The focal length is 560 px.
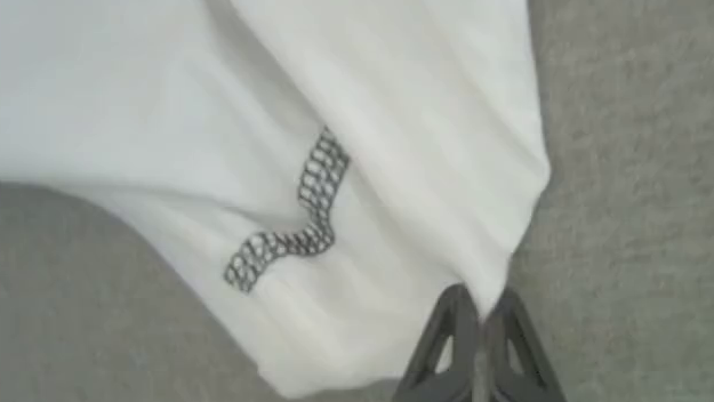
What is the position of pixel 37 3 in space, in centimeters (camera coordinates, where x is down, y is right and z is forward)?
(-5.0, -8.1, 16.3)

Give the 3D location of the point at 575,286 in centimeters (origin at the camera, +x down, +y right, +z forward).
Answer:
(1.7, 4.4, 10.8)

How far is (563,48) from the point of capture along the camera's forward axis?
0.115 m

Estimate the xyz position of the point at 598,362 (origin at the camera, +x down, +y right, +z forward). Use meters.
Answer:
(0.032, 0.047, 0.103)

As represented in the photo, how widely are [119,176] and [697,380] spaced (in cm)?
13.4

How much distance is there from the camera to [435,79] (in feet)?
0.363

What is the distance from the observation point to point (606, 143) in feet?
0.356

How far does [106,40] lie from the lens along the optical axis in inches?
5.95

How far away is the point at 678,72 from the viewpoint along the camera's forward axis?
102mm

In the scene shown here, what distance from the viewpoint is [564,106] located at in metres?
0.114

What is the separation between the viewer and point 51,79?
0.513 ft

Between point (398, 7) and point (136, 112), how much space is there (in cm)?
6.9

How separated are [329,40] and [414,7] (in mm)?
18

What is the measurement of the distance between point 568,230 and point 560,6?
0.047m

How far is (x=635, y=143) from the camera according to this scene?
0.105 m

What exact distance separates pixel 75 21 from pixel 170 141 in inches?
1.78

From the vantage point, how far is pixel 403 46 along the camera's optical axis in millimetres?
114
